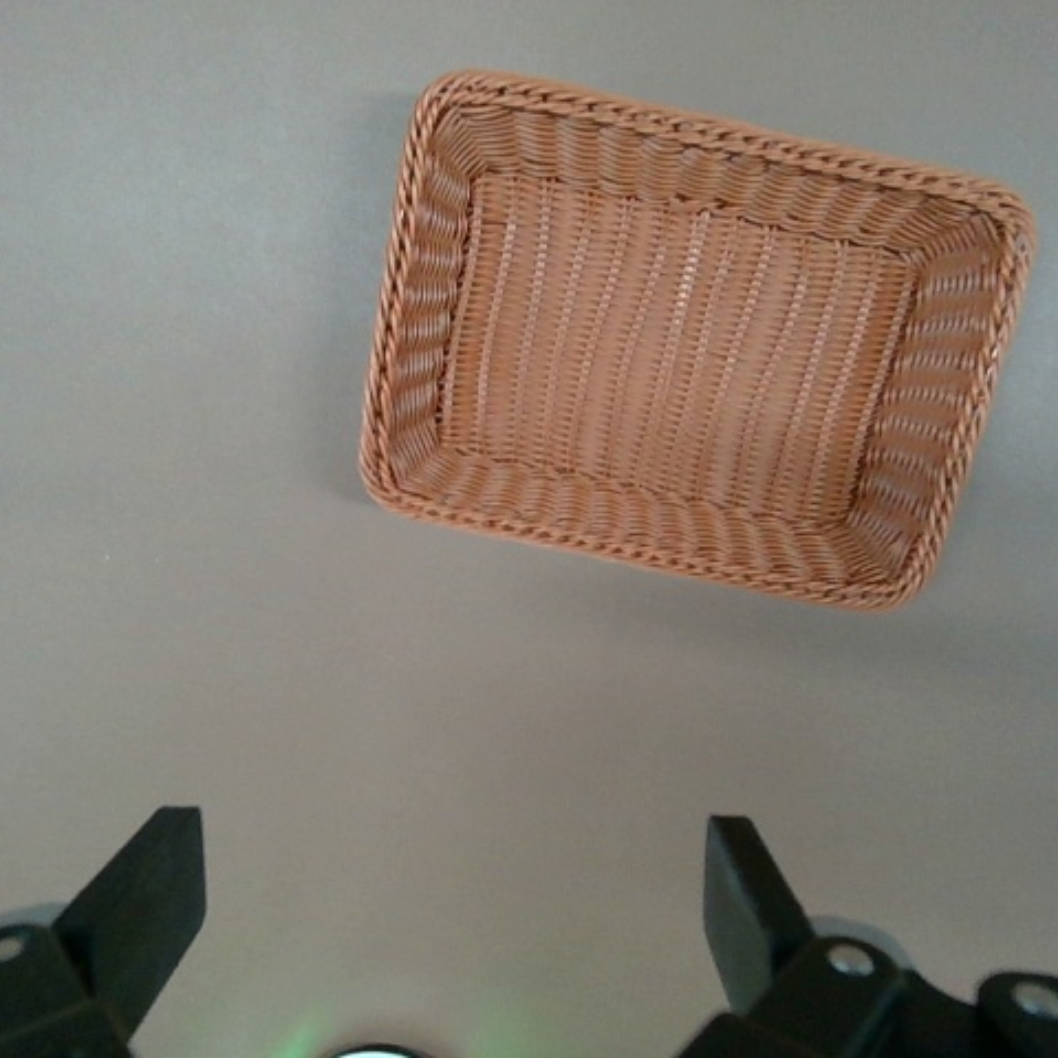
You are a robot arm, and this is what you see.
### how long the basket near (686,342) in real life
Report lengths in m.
0.342 meters

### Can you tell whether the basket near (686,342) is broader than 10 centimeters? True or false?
true

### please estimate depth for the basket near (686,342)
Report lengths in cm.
53.2 centimeters

